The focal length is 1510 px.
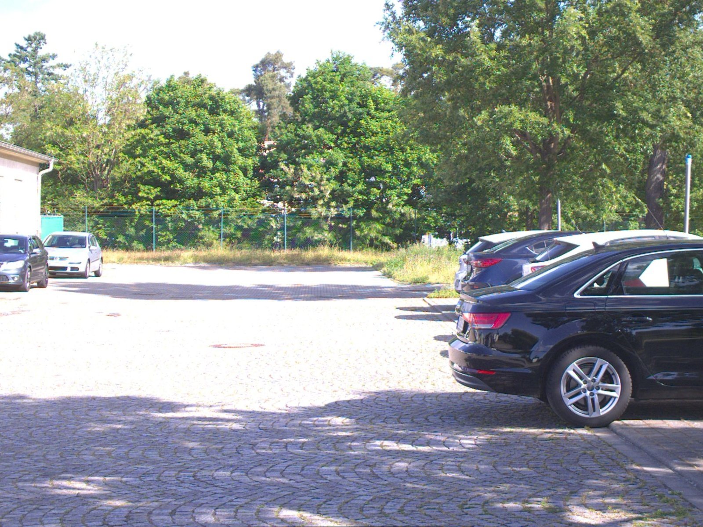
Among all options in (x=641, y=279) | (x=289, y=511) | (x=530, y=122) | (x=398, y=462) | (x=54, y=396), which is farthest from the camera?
(x=530, y=122)

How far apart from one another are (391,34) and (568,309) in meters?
23.7

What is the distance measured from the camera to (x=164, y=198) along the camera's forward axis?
7988 centimetres

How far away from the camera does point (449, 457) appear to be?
1083 cm

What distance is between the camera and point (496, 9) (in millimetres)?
33884

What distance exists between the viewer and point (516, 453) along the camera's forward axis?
435 inches

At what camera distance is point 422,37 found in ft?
102

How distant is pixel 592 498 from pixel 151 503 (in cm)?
269

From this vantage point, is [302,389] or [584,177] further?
[584,177]

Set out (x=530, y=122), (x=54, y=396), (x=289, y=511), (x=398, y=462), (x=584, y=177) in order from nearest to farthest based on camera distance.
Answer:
(x=289, y=511) < (x=398, y=462) < (x=54, y=396) < (x=530, y=122) < (x=584, y=177)

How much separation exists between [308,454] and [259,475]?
3.50ft

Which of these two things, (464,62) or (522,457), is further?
(464,62)

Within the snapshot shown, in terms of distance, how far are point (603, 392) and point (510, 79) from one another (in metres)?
19.5

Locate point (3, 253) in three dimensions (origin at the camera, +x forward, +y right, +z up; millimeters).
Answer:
(39824, -9212, 276)

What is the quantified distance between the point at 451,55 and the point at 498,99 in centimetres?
168

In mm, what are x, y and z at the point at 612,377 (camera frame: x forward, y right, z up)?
(11664, 2018, -877)

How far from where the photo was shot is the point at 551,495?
9209 mm

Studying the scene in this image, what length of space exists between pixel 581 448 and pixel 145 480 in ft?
10.8

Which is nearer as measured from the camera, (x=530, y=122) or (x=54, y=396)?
(x=54, y=396)

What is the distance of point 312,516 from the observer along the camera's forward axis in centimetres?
863

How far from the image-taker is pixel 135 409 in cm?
1461

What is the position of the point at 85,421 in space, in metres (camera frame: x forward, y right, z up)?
(13.68, -2.41, -1.43)

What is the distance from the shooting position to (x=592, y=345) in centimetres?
1169
